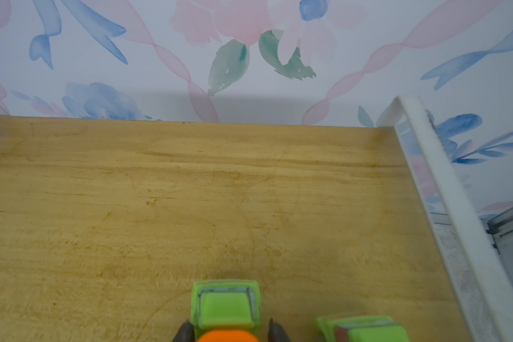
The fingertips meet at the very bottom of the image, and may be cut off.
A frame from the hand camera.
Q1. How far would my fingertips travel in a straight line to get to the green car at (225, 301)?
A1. 17 millimetres

